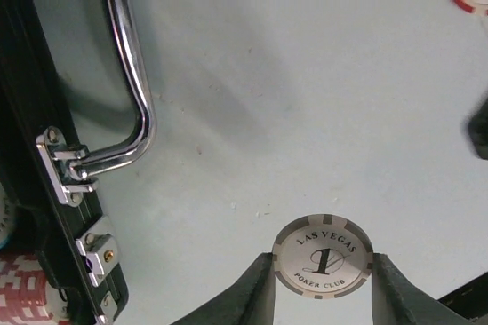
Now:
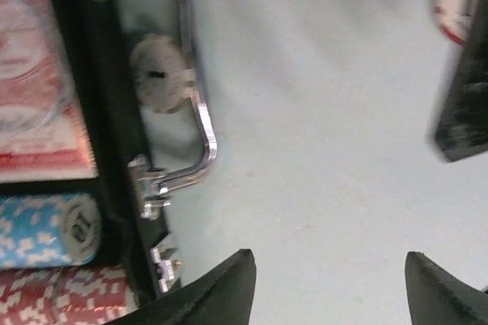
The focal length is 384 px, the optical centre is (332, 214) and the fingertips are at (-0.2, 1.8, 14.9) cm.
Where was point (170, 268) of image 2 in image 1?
[100, 261]
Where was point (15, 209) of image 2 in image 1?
out of view
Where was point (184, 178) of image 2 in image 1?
[111, 159]
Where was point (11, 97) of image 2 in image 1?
out of view
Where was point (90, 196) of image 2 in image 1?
out of view
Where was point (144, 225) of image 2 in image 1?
[64, 213]
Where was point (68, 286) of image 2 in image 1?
out of view
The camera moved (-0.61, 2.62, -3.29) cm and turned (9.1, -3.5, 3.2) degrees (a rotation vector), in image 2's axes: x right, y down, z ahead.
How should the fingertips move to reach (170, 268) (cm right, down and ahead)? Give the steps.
In image 1: (100, 261)
Lens distortion: small
With the camera's turn undone = (100, 261) rotated by (-9.1, 3.5, -3.2) degrees = (128, 334)
Disparity in y = 334 - 268 = 66 px
Pixels from centre = 334 - 214 = 120 px
Depth = (focal length × move down - pixels from centre × move ahead) / disparity = (384 × 2.62 - 120 × (-3.29)) / 66 = (1006.08 - (-394.8)) / 66 = 1400.88 / 66 = 21.2 cm
Right of the camera = (x - centre x) × depth / focal length = (170 - 332) × 21.2 / 384 = -8.9 cm
Down from the camera = (y - centre y) × depth / focal length = (268 - 214) × 21.2 / 384 = 3.0 cm
Offset = (right, down, depth) - fingertips = (-8.9, 3.0, 21.2) - (-0.2, 1.8, 14.9) = (-8.7, 1.2, 6.3) cm
If I closed now, would that point be between the fingertips? no
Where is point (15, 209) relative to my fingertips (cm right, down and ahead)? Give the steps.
In image 1: out of view, so can't triangulate
Depth by eye ≈ 19.4 cm
Right of the camera ≈ -16.3 cm
Down from the camera ≈ -0.3 cm
Offset = (right, down, depth) - fingertips = (-16.3, -0.3, 19.4) - (-0.2, 1.8, 14.9) = (-16.1, -2.1, 4.5) cm
If I closed now, would that point be between the fingertips? no
